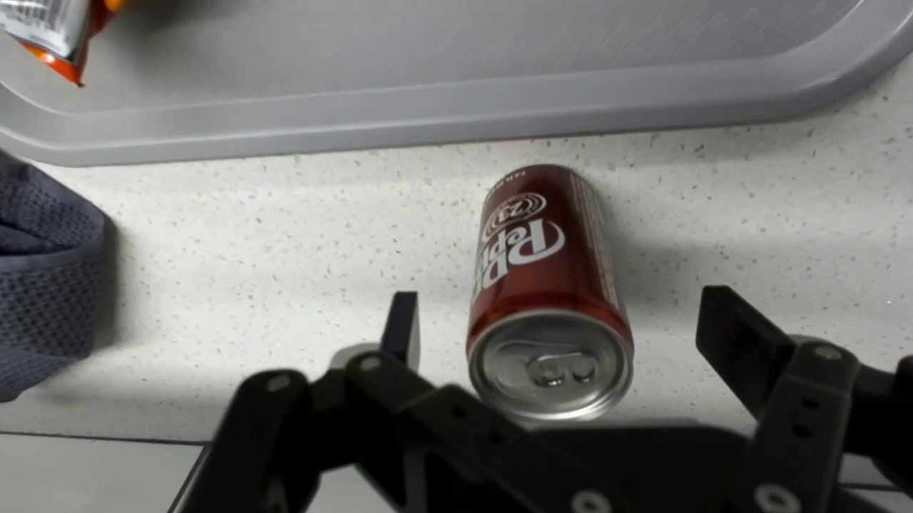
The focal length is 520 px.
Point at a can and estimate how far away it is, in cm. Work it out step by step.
Pixel: (550, 343)
Edges: (473, 292), (617, 292)
Size in the image = 617 - 473 = 144 px
Actual size ≈ 4.9 cm
Depth = focal length × actual size / size in the image = 520 × 4.9 / 144 = 17.7 cm
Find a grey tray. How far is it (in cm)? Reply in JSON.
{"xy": [226, 77], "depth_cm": 23.1}
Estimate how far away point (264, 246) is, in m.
0.286
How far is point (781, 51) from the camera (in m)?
0.203
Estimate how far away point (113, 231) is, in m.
0.291
